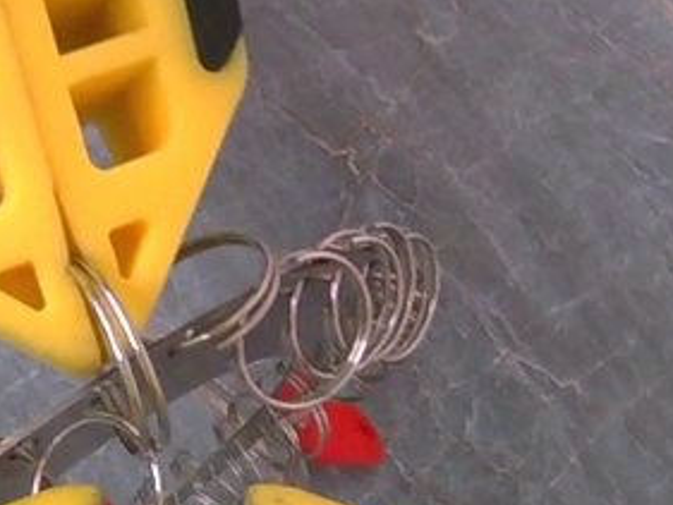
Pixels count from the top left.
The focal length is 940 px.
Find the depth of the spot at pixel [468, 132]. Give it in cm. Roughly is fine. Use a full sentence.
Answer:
Looking through the camera, the spot at pixel [468, 132] is about 35 centimetres away.
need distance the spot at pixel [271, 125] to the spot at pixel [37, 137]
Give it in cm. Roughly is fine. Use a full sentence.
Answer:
From the spot at pixel [271, 125] to the spot at pixel [37, 137] it is 25 centimetres.
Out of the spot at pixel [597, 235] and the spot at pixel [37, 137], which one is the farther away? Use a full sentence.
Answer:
Between the spot at pixel [37, 137] and the spot at pixel [597, 235], the one that lies farther from the camera is the spot at pixel [597, 235].
